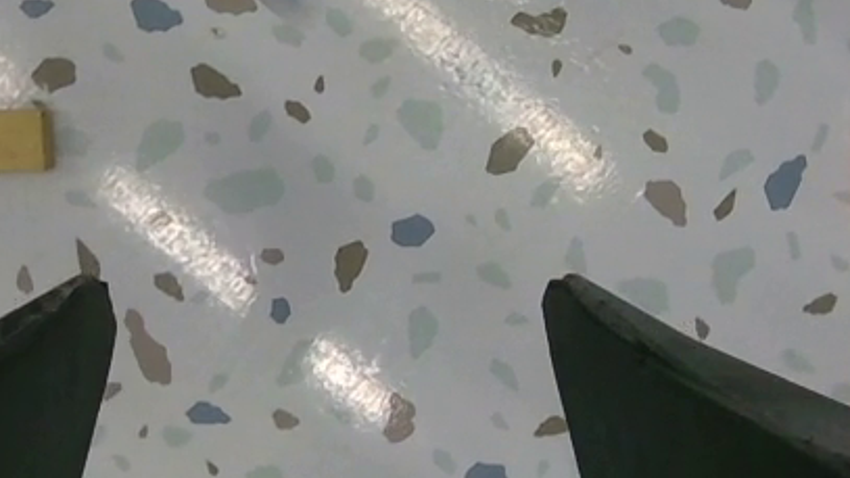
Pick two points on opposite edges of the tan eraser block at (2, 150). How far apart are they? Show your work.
True size: about 2.1 cm
Opposite edges: (2, 111), (2, 172)
Size in the image = 172 - 111 = 61 px
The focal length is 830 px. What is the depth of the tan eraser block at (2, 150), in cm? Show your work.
Depth = focal length * true size / size in the image = 830 * 2.1 / 61 = 28.6 cm
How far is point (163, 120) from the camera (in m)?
0.30
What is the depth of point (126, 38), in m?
0.29
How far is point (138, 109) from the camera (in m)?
0.30
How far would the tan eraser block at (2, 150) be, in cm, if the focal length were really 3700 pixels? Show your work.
Depth = focal length * true size / size in the image = 3700 * 2.1 / 61 = 127.4 cm
